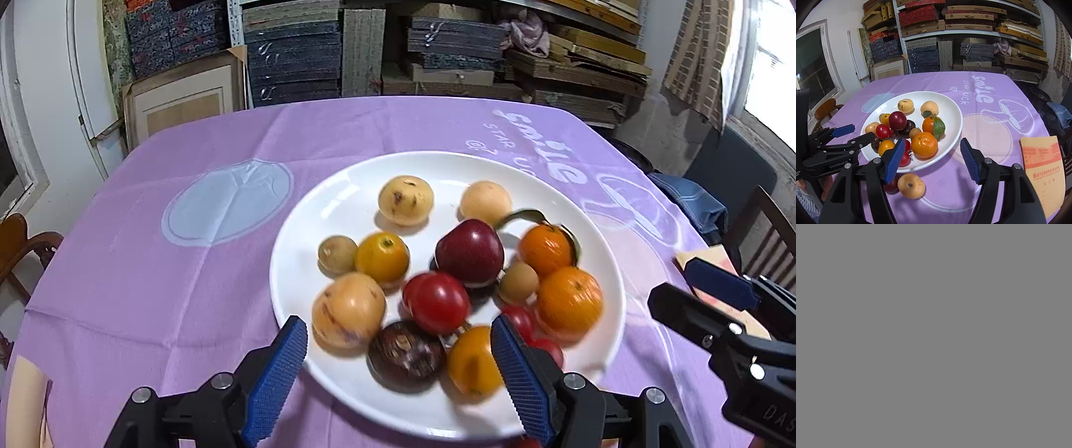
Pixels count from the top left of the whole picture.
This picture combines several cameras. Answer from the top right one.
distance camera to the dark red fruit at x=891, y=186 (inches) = 5.2
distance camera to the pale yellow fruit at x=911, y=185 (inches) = 5.2
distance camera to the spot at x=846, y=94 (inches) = 41.5
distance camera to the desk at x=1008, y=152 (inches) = 6.6
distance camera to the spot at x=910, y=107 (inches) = 11.3
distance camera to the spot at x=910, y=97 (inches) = 13.1
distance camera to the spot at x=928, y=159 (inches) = 6.9
